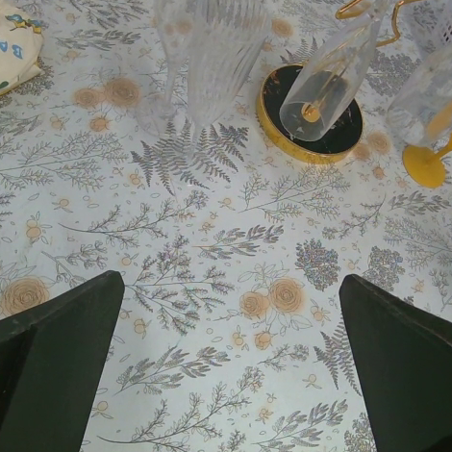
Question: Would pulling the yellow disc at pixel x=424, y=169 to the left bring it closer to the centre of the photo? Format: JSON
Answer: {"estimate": "yes"}

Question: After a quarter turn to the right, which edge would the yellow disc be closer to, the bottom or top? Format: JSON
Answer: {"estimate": "bottom"}

